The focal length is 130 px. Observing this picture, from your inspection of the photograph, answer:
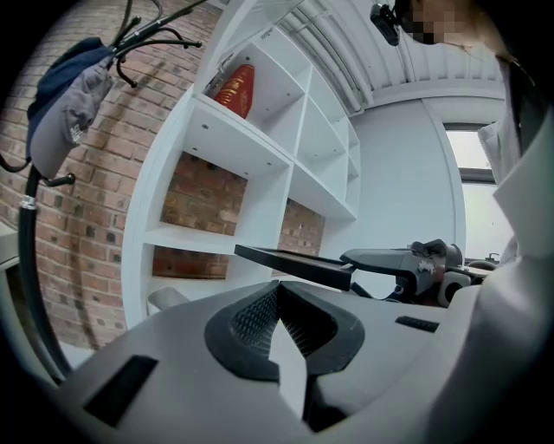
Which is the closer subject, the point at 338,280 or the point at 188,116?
the point at 338,280

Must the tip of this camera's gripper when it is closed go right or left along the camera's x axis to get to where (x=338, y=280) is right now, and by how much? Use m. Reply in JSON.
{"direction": "right", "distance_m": 0.040}

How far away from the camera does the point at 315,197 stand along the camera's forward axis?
2.050 ft

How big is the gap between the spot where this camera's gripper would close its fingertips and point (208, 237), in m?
0.277

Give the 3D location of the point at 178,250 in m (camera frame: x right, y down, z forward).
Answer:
(-0.389, 0.121, 0.431)

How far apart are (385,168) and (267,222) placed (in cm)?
131.9

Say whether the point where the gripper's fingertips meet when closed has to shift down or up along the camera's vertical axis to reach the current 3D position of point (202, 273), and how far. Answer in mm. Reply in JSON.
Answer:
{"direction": "down", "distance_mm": 182}

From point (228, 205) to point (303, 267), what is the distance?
519 mm

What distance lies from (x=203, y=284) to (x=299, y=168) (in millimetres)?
529

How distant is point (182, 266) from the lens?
43.9 cm

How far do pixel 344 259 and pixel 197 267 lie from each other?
1.846 feet

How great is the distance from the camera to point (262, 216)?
390mm

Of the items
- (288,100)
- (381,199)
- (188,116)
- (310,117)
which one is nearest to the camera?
(188,116)

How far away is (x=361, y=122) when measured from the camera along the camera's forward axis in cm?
125.6

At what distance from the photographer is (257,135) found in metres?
0.274

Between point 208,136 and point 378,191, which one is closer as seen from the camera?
point 208,136

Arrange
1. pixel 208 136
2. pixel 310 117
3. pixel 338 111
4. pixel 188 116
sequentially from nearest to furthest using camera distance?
pixel 188 116 < pixel 208 136 < pixel 310 117 < pixel 338 111

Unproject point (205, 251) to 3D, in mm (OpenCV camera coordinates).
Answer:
(-132, 59, 216)

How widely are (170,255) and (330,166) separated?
36.64 inches

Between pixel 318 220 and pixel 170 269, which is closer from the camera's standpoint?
pixel 170 269

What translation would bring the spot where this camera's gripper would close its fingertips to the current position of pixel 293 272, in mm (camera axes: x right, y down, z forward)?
(7, 1, 17)

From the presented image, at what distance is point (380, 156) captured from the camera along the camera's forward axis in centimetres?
104.7

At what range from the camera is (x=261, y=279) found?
0.330 metres

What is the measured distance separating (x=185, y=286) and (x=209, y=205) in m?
0.323

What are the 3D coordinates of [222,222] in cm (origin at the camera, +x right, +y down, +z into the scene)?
(-24.9, 1.4, 54.9)

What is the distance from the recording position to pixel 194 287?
0.390 metres

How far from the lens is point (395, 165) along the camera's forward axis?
936 mm
